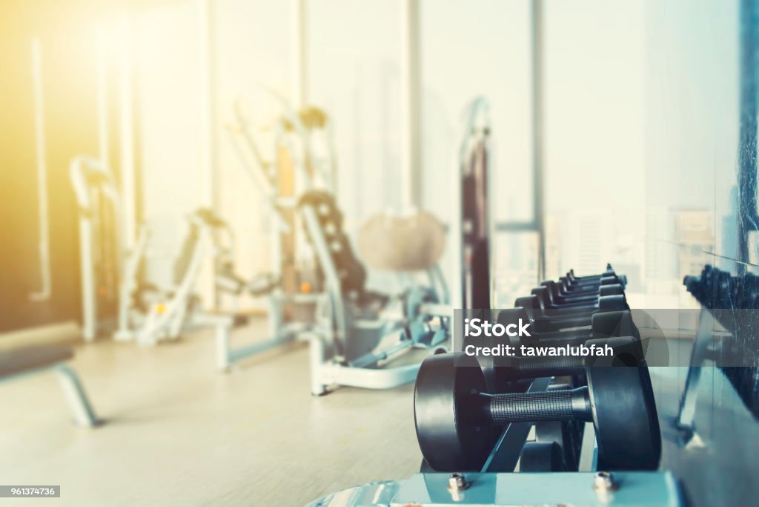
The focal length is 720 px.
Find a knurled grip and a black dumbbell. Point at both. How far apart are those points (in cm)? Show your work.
Knurled grip: pixel (537, 407), depth ≈ 95.1 cm
Black dumbbell: pixel (484, 413), depth ≈ 96.4 cm
Gap across the image ≈ 6.9 cm
Depth gap = 96.4 - 95.1 = 1.3 cm
Total distance = sqrt(gap across the image^2 + depth gap^2) = sqrt(6.9^2 + 1.3^2) = 7.0 cm
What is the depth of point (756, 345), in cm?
87.0
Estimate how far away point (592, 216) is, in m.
0.929
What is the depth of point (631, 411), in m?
0.894
